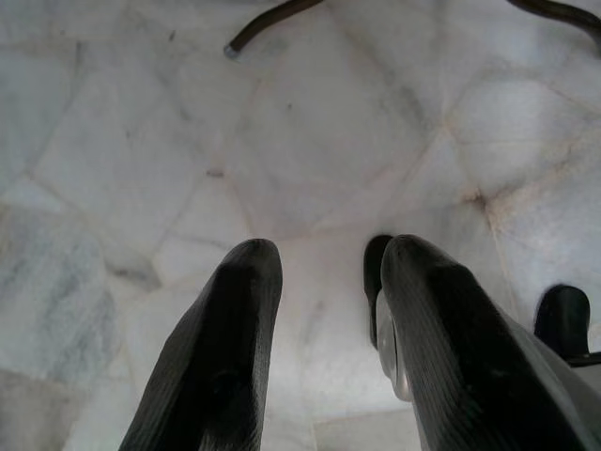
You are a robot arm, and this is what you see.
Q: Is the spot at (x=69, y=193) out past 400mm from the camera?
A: yes
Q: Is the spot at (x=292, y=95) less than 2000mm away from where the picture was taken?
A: yes
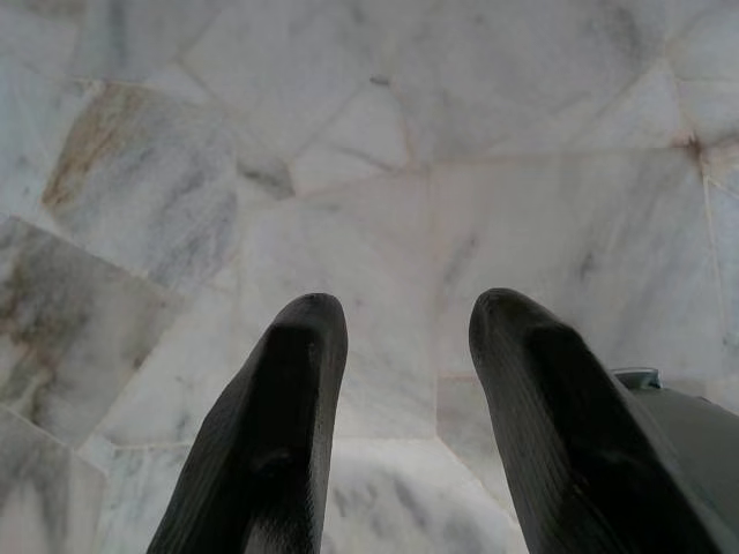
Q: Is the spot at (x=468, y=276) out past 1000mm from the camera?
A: no
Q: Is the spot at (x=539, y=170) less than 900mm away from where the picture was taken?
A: yes
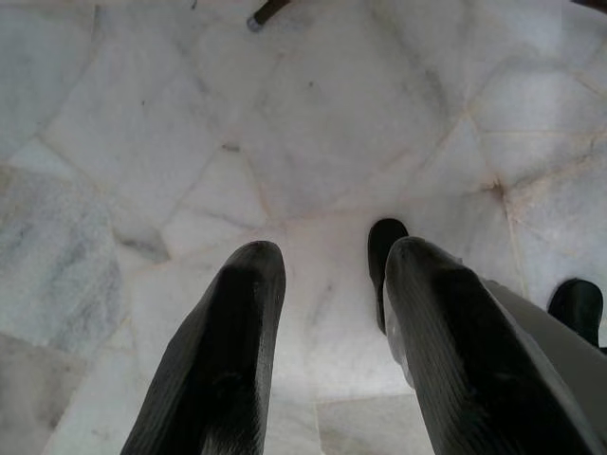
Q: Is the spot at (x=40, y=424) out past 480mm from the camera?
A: yes
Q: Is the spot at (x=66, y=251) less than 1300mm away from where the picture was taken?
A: yes
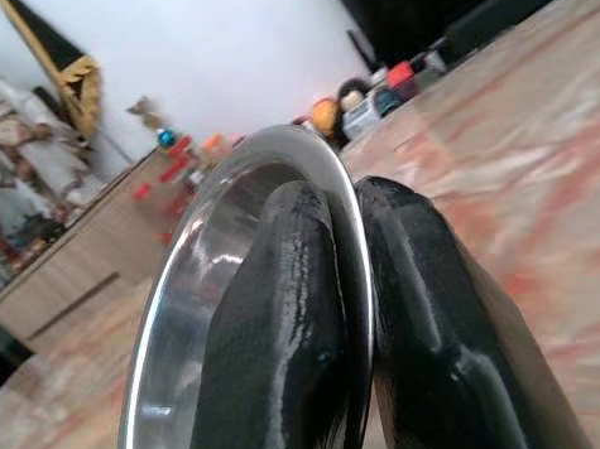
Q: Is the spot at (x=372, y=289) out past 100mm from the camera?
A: no
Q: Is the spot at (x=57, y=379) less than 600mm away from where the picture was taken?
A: no
